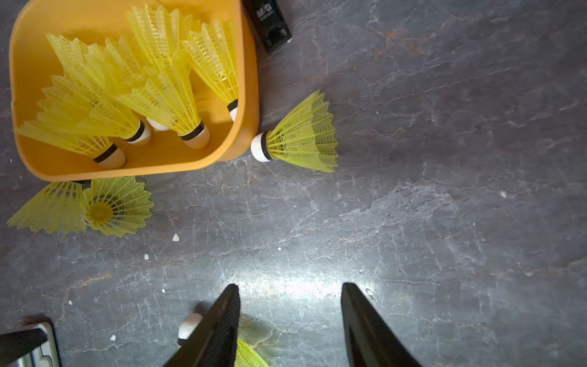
Is the corner shuttlecock @ [52, 212] to the gripper's left or to its right?
left
what's the forward distance to the corner shuttlecock @ [52, 212] from the fingertips along the gripper's pointing direction
12.6 cm
